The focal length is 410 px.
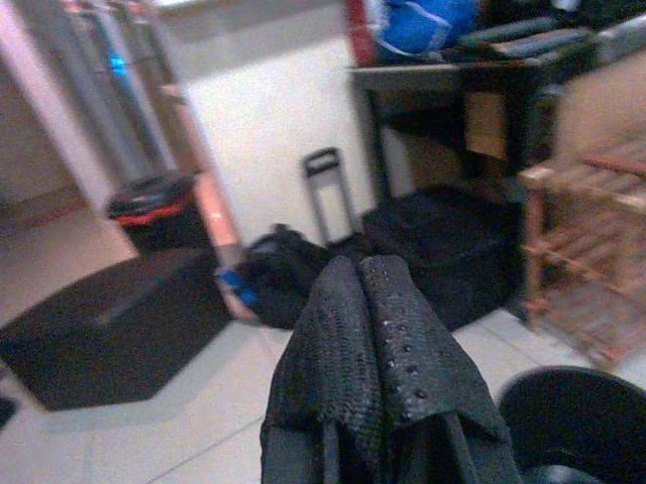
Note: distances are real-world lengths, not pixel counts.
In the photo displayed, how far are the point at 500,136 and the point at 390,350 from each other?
1056mm

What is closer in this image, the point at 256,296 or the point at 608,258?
the point at 608,258

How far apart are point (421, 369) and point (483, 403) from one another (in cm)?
1.2

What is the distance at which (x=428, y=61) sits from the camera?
1.05 m

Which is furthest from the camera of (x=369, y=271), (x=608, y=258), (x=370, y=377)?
(x=608, y=258)

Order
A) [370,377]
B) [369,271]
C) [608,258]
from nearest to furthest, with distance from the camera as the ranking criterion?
[370,377], [369,271], [608,258]

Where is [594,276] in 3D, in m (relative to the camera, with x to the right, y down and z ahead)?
(0.552, 0.074, 0.843)

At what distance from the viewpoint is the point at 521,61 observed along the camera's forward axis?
0.84 metres

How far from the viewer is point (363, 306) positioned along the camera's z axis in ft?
0.24

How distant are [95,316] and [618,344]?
1.21m

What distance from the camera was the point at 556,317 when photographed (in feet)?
3.36

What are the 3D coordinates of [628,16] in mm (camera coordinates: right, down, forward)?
(687, -511, 936)

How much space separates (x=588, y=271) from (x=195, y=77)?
1.11 meters

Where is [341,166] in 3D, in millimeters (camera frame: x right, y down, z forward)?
(53, -258, 1431)

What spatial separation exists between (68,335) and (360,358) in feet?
3.85

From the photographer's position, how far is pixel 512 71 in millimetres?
854

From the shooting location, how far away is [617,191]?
77.1 cm

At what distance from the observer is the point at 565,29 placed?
901 mm

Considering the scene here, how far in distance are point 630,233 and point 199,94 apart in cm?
110.5

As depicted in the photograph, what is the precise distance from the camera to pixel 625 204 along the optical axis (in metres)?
0.73

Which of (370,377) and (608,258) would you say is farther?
(608,258)

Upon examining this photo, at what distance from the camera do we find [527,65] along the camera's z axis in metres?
0.83

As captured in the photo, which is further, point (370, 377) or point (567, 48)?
point (567, 48)
